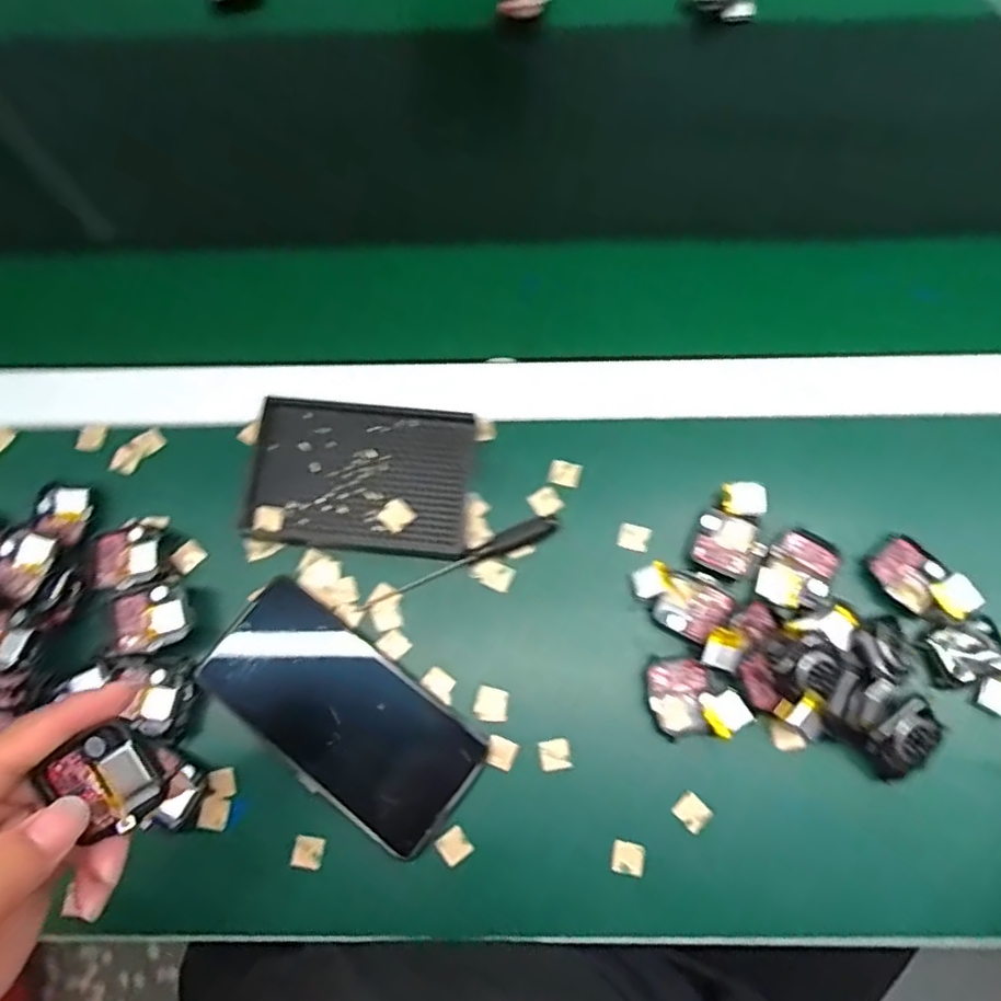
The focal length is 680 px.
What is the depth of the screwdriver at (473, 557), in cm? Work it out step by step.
Edge pixels: (364, 605), (559, 526)
Physical span across the view ≈ 12.8 cm
Apparent span = sqrt((559 - 364)^2 + (605 - 526)^2) = 210 px
Distance = focal length * physical span / apparent span = 680 * 12.8 / 210 = 41.4 cm
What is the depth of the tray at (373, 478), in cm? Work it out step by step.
Edge pixels: (252, 468), (467, 488)
Physical span across the view ≈ 13.6 cm
Apparent span = sqrt((467 - 252)^2 + (488 - 468)^2) = 216 px
Distance = focal length * physical span / apparent span = 680 * 13.6 / 216 = 42.8 cm
